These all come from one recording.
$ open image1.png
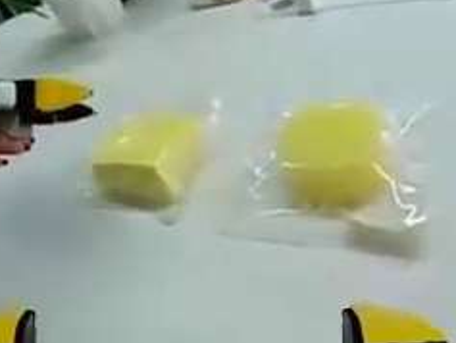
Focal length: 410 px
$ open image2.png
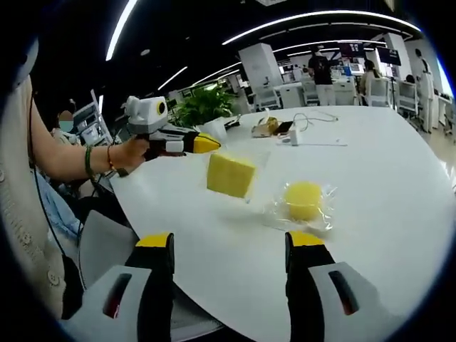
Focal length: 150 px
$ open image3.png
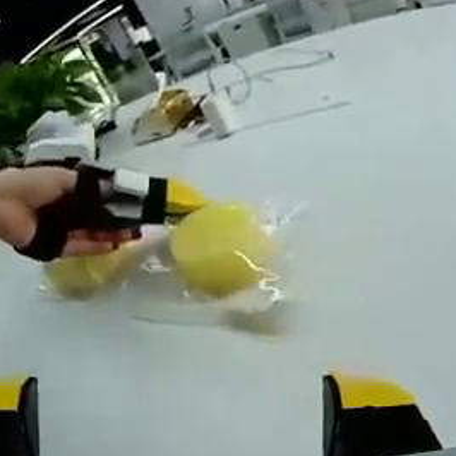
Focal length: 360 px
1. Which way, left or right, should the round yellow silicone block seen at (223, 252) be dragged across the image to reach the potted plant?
Left
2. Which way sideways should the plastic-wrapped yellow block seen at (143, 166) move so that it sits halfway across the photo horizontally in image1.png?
Right
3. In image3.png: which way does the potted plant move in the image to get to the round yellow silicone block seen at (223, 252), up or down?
Down
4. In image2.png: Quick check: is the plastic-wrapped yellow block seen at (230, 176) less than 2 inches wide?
No
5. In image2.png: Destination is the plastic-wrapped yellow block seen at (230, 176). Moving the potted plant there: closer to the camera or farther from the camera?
Closer
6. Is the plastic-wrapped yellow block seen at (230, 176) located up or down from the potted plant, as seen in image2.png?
Down
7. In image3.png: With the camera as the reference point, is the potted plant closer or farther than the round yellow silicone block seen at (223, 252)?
Farther
